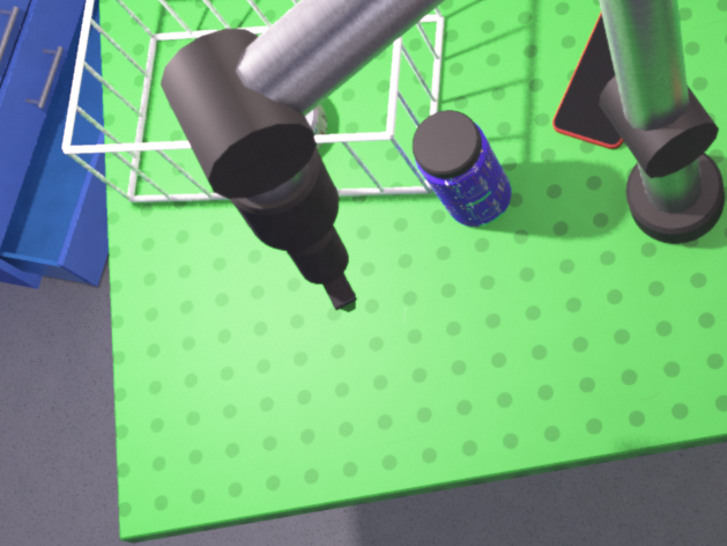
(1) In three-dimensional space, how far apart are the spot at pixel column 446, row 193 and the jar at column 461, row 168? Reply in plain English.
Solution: The direct distance between the spot at pixel column 446, row 193 and the jar at column 461, row 168 works out to 5 centimetres.
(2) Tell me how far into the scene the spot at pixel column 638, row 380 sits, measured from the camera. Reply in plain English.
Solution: The spot at pixel column 638, row 380 has a depth from the camera of 114 centimetres.
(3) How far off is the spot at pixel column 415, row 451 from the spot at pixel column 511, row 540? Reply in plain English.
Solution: Straight-line distance, the spot at pixel column 511, row 540 to the spot at pixel column 415, row 451: 86 centimetres.
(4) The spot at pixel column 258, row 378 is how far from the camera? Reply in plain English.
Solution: In camera coordinates, the spot at pixel column 258, row 378 has a depth of 125 centimetres.
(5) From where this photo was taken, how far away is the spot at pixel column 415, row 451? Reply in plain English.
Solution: The spot at pixel column 415, row 451 sits 118 centimetres from the camera.
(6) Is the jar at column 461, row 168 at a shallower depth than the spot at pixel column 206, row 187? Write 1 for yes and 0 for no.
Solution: 1
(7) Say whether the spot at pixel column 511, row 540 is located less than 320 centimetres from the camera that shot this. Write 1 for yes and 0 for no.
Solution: 1
